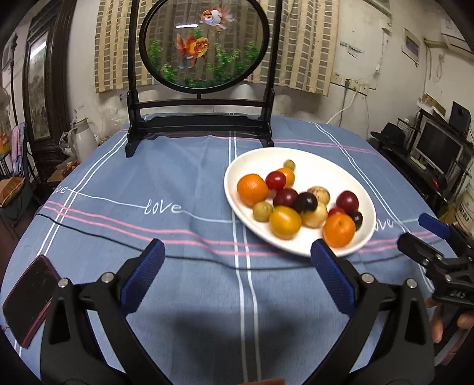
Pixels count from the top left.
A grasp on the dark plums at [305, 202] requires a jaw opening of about 3.1 cm.
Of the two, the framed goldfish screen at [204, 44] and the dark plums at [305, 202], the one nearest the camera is the dark plums.
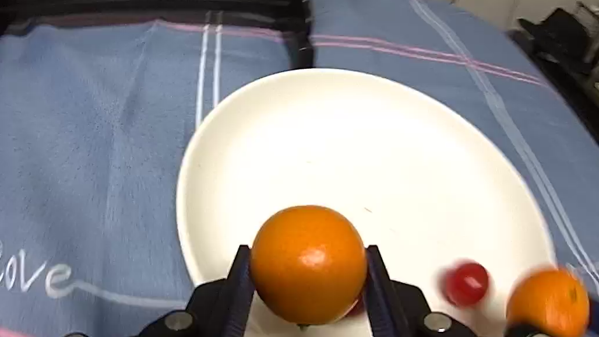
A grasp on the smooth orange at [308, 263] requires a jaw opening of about 3.5 cm.
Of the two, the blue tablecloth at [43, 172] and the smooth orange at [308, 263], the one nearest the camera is the smooth orange.
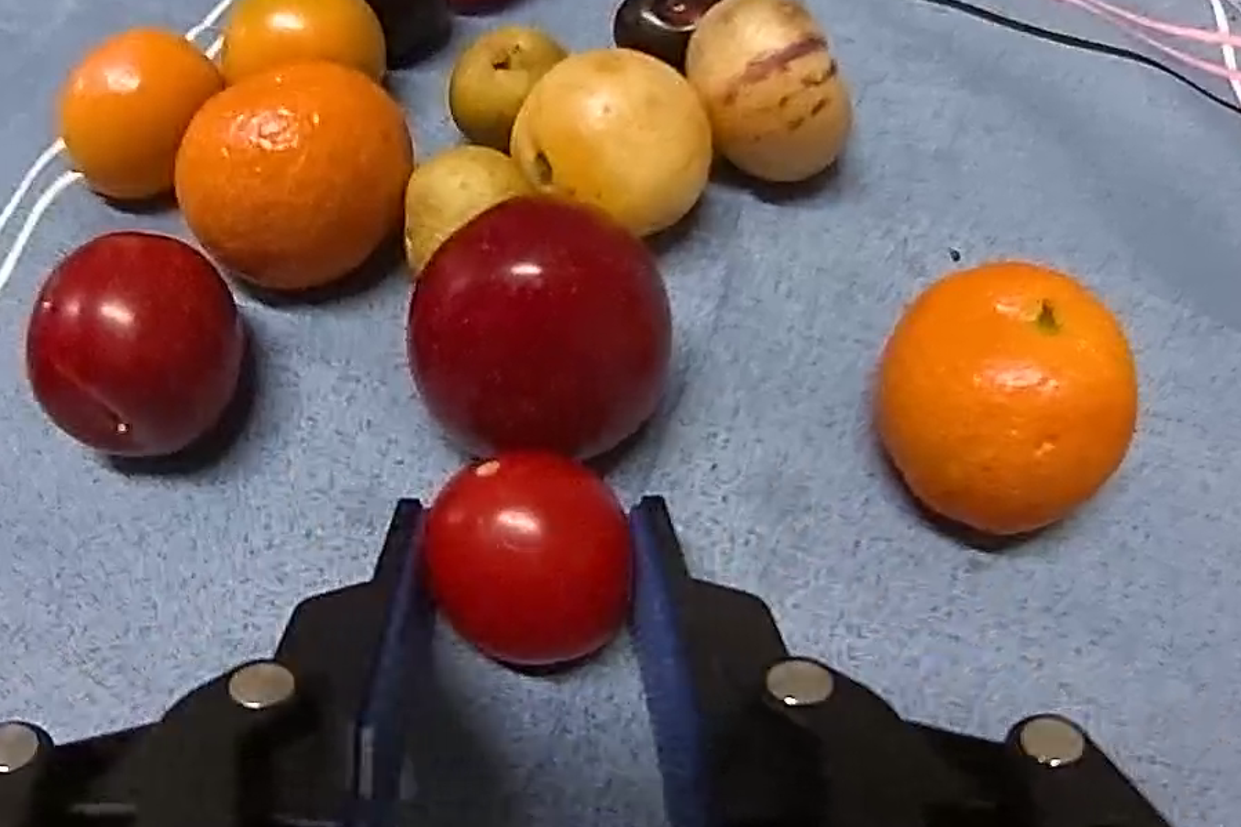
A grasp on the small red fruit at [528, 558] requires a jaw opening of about 2.7 cm.
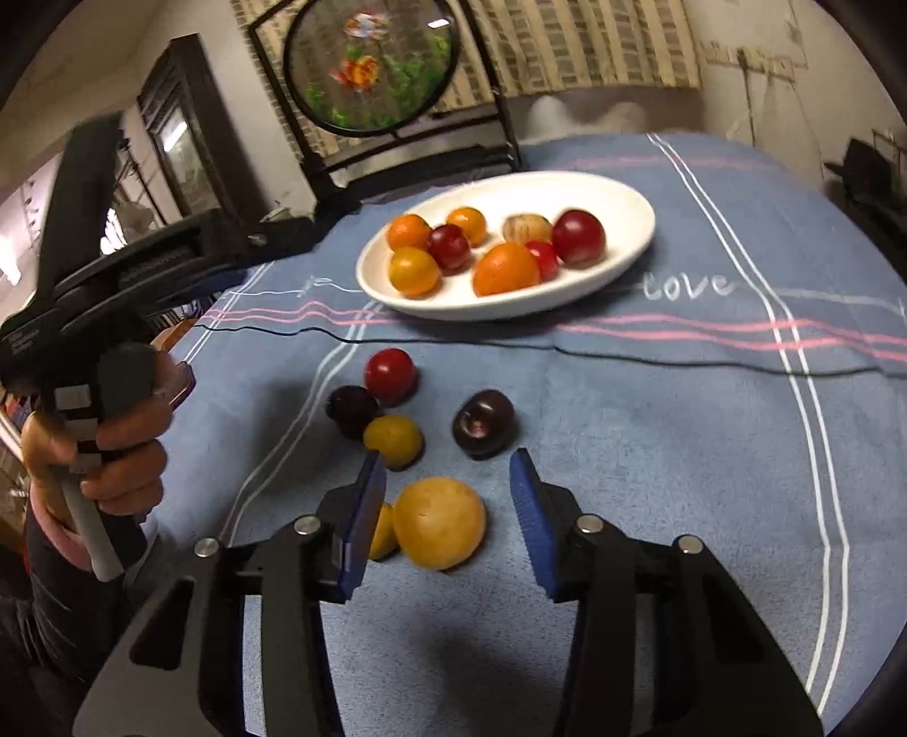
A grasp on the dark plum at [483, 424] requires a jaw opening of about 3.0 cm.
